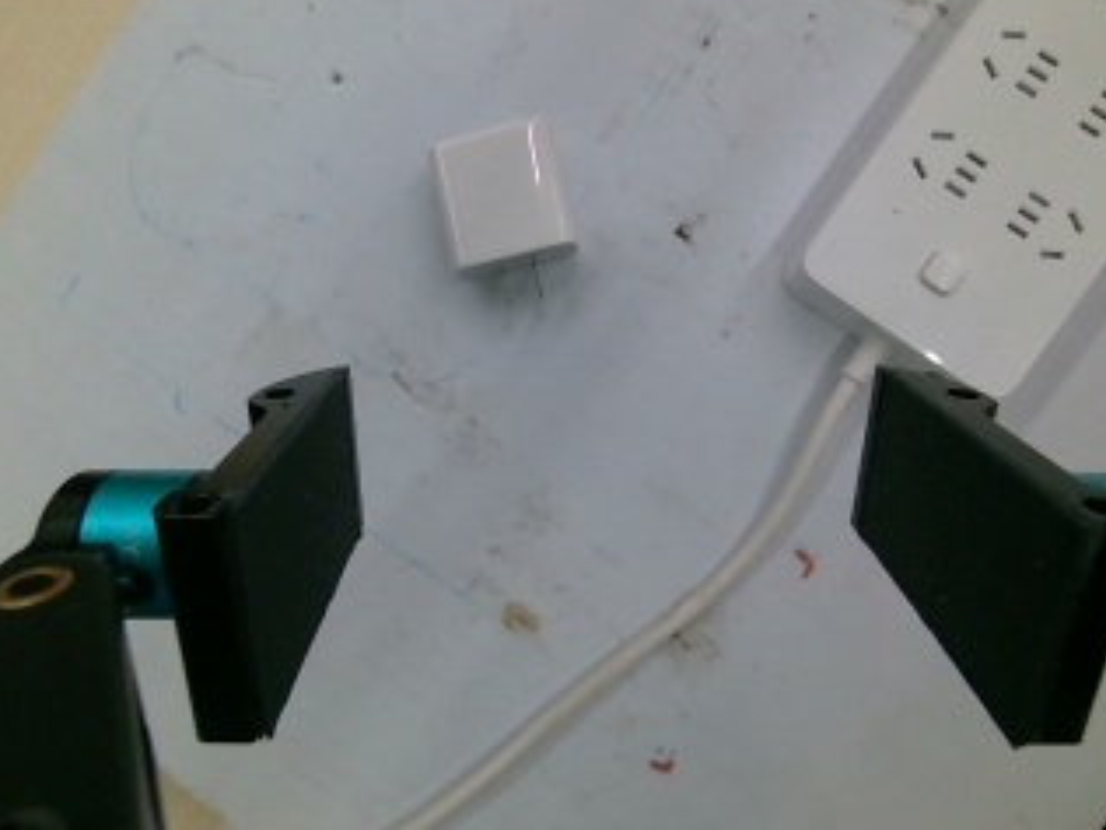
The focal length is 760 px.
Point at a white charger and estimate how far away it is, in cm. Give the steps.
Location: (509, 222)
Endpoints: (490, 131), (516, 258)
Size in the image = √((516 − 490)² + (258 − 131)²) = 130 px
Physical size ≈ 4.8 cm
Distance from the camera = focal length × physical size ÷ size in the image = 760 × 4.8 ÷ 130 = 28.1 cm
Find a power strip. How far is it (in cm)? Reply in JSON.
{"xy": [1079, 82], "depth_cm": 25.9}
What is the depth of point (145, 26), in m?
0.318
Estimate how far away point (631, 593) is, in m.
0.296
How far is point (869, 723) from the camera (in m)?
0.288
